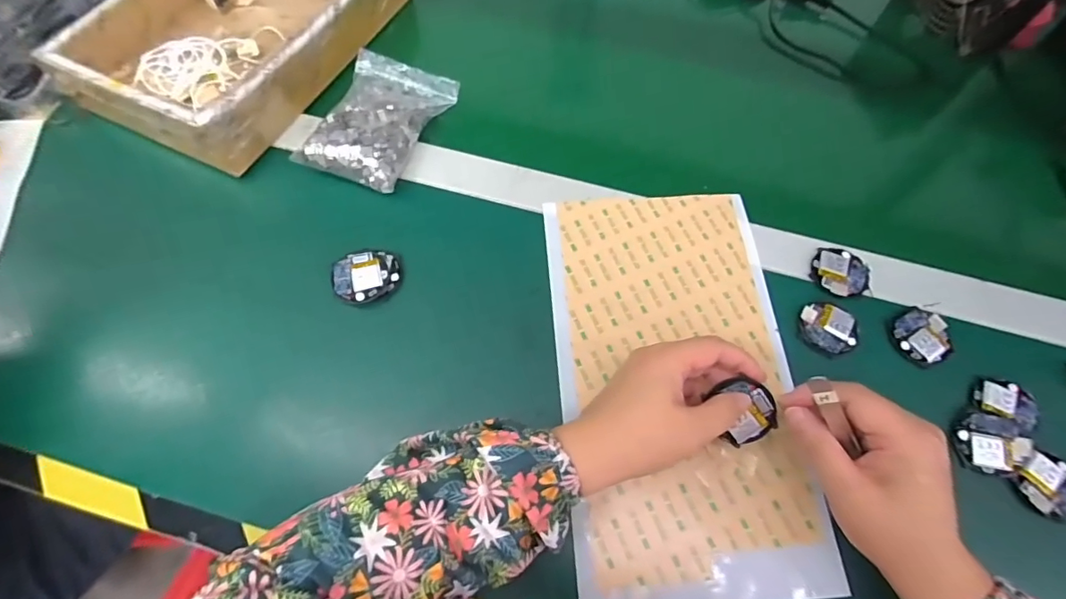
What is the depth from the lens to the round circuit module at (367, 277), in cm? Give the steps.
Edge pixels: (331, 277), (402, 277)
Real size parallel to the image plane ≈ 5.5 cm
Apparent size = 402 − 331 = 71 px
Focal length ≈ 510 px
Depth = focal length × real size ÷ apparent size = 510 × 5.5 ÷ 71 = 39.5 cm
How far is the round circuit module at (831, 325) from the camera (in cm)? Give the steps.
Edge pixels: (799, 329), (857, 329)
Real size parallel to the image plane ≈ 4.4 cm
Apparent size = 857 − 799 = 58 px
Depth = focal length × real size ÷ apparent size = 510 × 4.4 ÷ 58 = 38.7 cm
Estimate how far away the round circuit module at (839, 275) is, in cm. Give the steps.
Edge pixels: (810, 272), (870, 272)
Real size parallel to the image plane ≈ 4.8 cm
Apparent size = 870 − 810 = 60 px
Depth = focal length × real size ÷ apparent size = 510 × 4.8 ÷ 60 = 40.8 cm
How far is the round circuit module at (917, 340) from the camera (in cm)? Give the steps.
Edge pixels: (890, 337), (950, 337)
Real size parallel to the image plane ≈ 4.5 cm
Apparent size = 950 − 890 = 60 px
Depth = focal length × real size ÷ apparent size = 510 × 4.5 ÷ 60 = 38.2 cm
